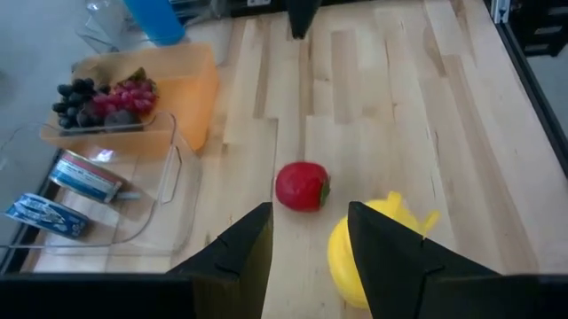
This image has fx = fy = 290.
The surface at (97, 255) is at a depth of 15.7 in.
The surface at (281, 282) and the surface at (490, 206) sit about 10.5 in from each other.
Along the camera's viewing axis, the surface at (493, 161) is 14.5 in out.
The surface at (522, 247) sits 12.4 in from the camera.
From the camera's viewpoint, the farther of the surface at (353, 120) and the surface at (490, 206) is the surface at (353, 120).
